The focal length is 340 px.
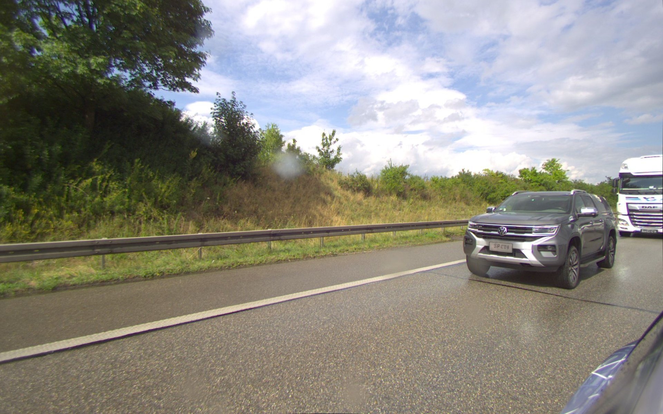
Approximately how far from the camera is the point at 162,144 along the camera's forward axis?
13.7m

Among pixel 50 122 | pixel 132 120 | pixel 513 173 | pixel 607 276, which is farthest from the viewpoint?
pixel 513 173

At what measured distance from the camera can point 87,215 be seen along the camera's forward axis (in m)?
9.73

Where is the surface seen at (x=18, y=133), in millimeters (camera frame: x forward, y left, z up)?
(9559, 8612, 1870)

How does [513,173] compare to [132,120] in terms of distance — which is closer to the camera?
[132,120]

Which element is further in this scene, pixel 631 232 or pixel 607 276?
pixel 631 232

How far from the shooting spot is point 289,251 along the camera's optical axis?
31.4ft

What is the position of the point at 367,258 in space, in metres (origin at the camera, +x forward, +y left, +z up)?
(9.19, -1.08, -1.44)

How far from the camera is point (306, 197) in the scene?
17.9 m

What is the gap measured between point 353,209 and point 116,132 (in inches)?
490

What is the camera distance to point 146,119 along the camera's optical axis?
540 inches

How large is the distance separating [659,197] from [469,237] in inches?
599

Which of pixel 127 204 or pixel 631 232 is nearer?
pixel 127 204

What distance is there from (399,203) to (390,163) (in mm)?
4121

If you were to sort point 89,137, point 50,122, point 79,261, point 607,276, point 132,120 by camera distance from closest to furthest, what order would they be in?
point 607,276 < point 79,261 < point 50,122 < point 89,137 < point 132,120

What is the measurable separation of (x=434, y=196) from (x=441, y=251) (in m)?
20.2

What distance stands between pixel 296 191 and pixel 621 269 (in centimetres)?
1328

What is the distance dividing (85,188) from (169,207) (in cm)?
239

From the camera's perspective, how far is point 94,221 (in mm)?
9711

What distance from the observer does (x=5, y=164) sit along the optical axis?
9.48 meters

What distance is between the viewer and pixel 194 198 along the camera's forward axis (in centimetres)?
1273

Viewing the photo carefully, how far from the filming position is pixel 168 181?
12.0 m

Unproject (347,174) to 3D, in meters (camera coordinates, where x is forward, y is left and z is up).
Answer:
(25.37, -1.50, 2.01)
